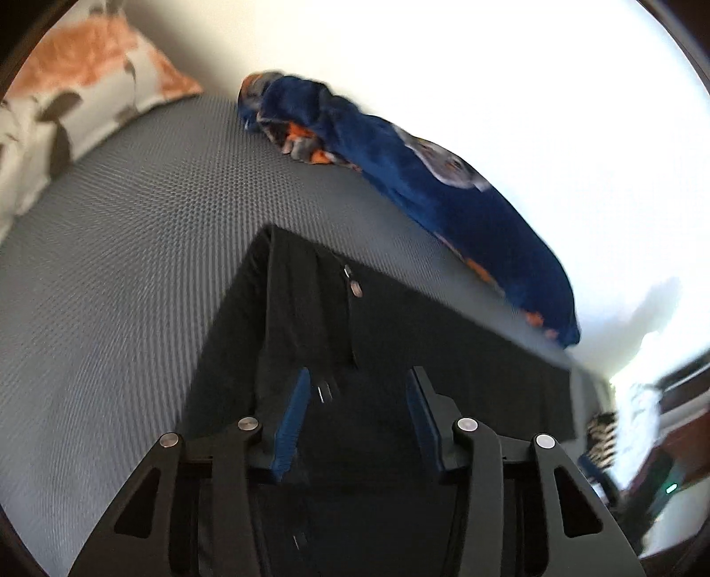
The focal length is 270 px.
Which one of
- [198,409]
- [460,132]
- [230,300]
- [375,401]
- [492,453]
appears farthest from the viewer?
[460,132]

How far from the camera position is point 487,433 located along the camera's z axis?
7.1 centimetres

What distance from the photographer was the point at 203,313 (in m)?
0.178

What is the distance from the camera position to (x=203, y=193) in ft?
0.697

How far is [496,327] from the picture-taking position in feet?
1.278

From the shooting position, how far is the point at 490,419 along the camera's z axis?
0.960ft

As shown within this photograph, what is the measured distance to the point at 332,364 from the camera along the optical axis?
0.208 metres

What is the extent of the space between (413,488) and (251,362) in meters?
0.172

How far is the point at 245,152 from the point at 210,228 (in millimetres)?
121

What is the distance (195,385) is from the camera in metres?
0.143

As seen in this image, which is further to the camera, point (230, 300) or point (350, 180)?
point (350, 180)

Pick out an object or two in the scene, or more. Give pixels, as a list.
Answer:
- striped cloth [603, 435]

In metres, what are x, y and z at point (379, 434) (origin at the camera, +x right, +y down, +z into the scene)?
(0.018, 0.107, 0.195)

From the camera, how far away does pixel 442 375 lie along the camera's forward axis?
0.900ft

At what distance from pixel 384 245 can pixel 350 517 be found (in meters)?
0.282

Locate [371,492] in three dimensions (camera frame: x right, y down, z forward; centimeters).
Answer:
(1.2, 14.9, 17.1)

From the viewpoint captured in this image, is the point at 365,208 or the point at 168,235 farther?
the point at 365,208

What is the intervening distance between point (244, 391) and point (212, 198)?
0.176 metres
